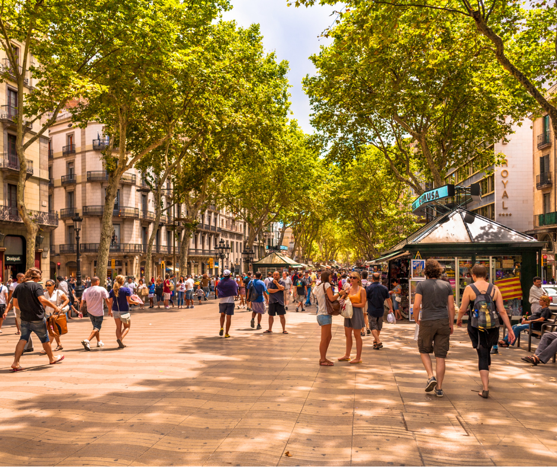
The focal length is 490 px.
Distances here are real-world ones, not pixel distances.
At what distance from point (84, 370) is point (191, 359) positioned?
1.92 m

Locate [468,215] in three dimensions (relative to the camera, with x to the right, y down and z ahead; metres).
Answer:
(6.87, -0.65, 17.81)

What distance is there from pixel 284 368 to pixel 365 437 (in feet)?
12.2

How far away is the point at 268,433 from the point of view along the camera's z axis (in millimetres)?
5047

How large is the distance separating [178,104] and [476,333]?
19563 mm

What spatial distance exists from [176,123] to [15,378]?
18896mm

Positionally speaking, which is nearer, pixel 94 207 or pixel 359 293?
pixel 359 293

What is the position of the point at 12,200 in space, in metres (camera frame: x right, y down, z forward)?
(-16.33, -2.06, 30.28)

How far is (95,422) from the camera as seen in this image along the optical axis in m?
5.43

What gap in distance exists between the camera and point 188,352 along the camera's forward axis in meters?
10.1

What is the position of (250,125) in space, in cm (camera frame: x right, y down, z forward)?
(-153, -583, 2670)

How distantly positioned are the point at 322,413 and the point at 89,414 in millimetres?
2703

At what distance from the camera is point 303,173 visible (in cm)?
4031

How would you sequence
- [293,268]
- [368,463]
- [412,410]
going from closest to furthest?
[368,463] < [412,410] < [293,268]

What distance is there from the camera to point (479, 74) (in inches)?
665

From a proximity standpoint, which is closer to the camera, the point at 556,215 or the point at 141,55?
the point at 141,55

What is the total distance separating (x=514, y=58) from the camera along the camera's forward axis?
15.7 m

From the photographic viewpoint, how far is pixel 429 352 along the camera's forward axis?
675 centimetres

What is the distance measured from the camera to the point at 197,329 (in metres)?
14.8

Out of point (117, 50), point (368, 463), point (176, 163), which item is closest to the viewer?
point (368, 463)

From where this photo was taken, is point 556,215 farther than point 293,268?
No

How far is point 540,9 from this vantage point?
14961 millimetres

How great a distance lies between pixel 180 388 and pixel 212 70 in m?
18.3
